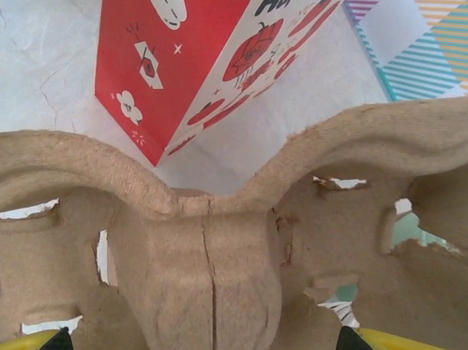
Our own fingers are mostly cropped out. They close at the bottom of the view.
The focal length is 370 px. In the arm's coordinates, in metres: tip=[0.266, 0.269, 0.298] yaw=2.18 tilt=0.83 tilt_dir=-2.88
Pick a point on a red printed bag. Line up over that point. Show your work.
Red printed bag: pixel (185, 49)
Spot straight below the gripper: (99, 332)
Gap right in the picture ≈ 0.025 m
Gap up in the picture ≈ 0.180 m
Picture right, in the arm's axes = (cos(yaw), sin(yaw)) = (cos(2.18), sin(2.18)) = (-0.572, 0.820)
Picture up, in the arm's axes = (-sin(yaw), cos(yaw)) = (-0.820, -0.572)
Move = gap right × picture right + gap up × picture up = 0.025 × (-0.572, 0.820) + 0.180 × (-0.820, -0.572) = (-0.162, -0.082) m
Target = tip + move = (0.266, 0.269) + (-0.162, -0.082) = (0.104, 0.187) m
Distance to move = √((-0.162)² + (-0.082)²) = 0.182 m
Lined up before the move (within 0.02 m)? 0.182 ≥ 0.02, so no
